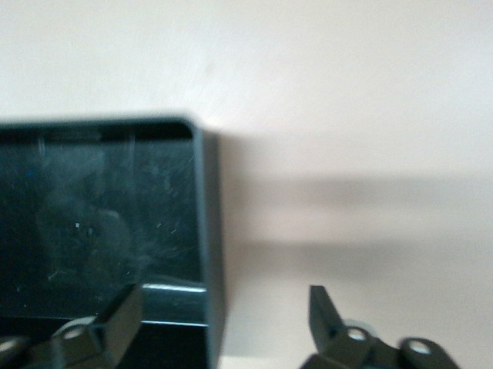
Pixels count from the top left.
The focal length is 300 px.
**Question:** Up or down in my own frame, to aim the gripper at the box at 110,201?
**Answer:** Up

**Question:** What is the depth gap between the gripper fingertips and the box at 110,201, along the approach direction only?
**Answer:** 0.148 m

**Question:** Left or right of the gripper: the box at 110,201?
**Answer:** Left

